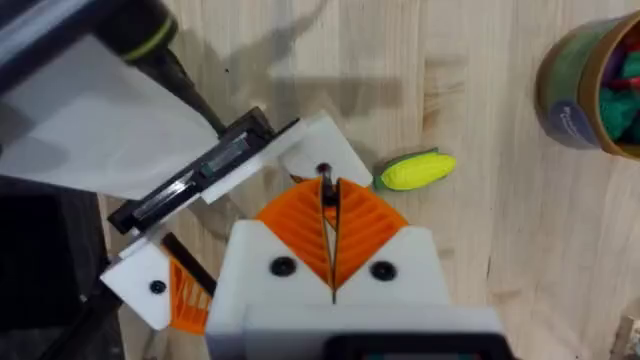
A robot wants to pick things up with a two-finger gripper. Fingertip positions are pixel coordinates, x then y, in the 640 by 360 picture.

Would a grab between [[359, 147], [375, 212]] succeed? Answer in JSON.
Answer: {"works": false, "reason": "slips"}

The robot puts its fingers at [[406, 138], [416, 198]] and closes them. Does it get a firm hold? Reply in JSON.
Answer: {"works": true}

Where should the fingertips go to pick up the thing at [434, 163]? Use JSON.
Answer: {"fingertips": [[406, 145], [415, 191]]}

